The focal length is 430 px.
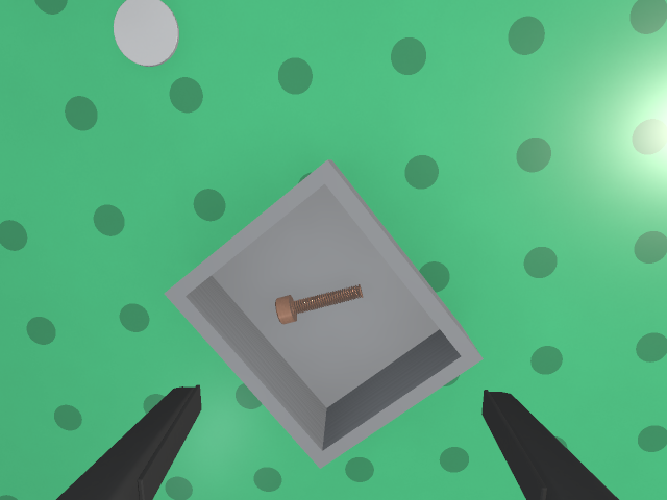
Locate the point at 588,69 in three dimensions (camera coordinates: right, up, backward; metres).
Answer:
(0.097, 0.069, -0.166)

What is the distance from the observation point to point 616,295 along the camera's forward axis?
18.3cm

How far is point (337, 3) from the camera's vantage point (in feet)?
0.541

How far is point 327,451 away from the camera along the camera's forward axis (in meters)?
0.168

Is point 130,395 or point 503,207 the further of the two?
point 130,395

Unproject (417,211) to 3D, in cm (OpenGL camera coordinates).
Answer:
(3.5, 1.6, -18.0)

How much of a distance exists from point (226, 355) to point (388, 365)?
0.234 feet

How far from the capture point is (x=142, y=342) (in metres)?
0.197

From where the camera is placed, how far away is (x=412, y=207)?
7.07 inches

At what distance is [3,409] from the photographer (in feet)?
0.681

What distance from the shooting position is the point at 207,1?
6.56 inches

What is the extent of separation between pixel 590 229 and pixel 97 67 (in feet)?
0.689

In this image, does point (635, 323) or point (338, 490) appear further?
point (338, 490)

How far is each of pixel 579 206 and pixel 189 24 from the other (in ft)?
0.562

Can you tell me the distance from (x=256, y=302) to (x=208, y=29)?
111 mm

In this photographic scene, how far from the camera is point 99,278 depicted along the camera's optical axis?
0.629 ft
